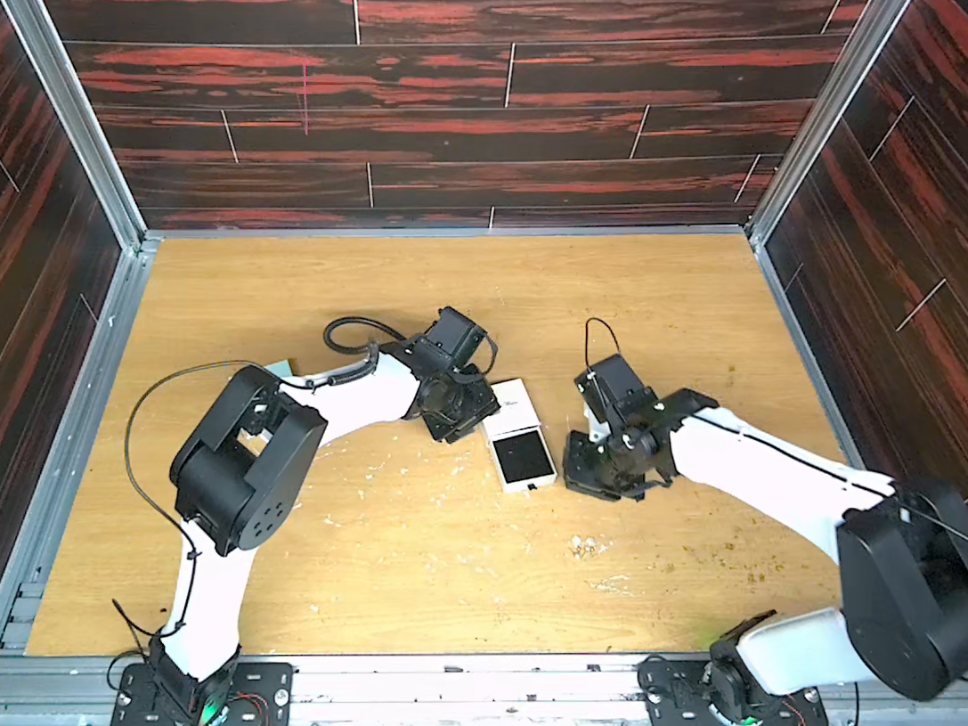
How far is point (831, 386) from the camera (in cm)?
106.8
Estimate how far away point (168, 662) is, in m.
0.64
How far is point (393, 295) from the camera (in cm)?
114.2
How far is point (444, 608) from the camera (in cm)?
82.0
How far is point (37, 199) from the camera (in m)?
0.96
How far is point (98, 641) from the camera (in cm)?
79.2
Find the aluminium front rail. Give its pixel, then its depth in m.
(480, 714), 0.749 m
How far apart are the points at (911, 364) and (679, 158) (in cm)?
45.8
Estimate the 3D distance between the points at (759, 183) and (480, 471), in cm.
73.6
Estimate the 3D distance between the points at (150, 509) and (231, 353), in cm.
54.0
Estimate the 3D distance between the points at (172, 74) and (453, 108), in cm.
43.2
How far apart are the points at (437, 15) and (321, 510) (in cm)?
70.7
